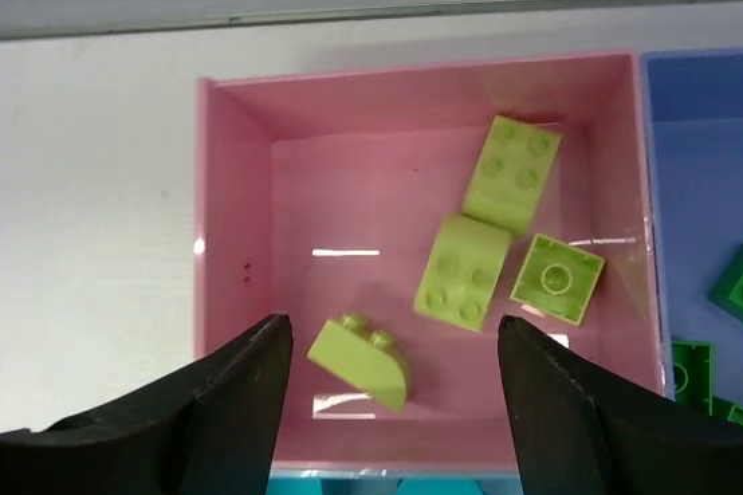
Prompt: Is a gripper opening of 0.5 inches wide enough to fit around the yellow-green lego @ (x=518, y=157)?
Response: no

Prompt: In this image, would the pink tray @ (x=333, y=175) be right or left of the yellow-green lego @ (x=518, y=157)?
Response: left

